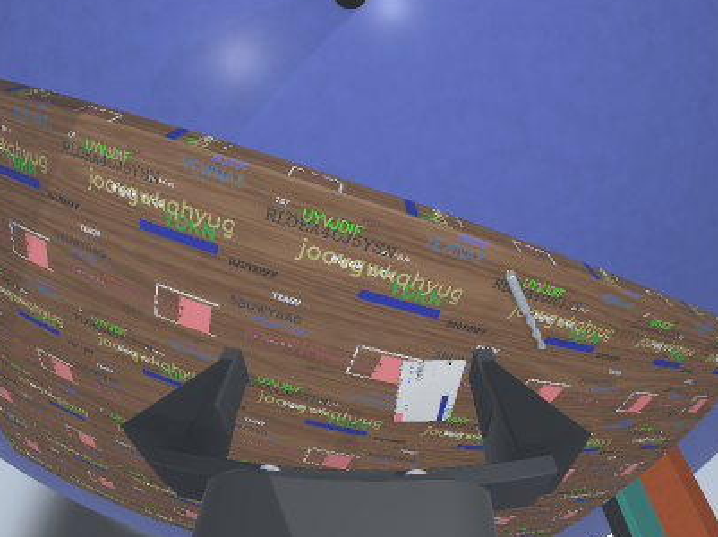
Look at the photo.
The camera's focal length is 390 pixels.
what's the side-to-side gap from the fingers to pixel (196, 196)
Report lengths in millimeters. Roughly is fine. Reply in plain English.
Roughly 110 millimetres left.
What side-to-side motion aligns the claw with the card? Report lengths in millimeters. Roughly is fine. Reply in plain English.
Roughly 49 millimetres right.
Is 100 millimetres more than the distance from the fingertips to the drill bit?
No.
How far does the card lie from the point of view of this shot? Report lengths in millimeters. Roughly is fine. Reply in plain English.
316 millimetres from the camera.
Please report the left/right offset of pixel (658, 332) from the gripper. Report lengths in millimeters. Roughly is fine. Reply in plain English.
Approximately 285 millimetres right.
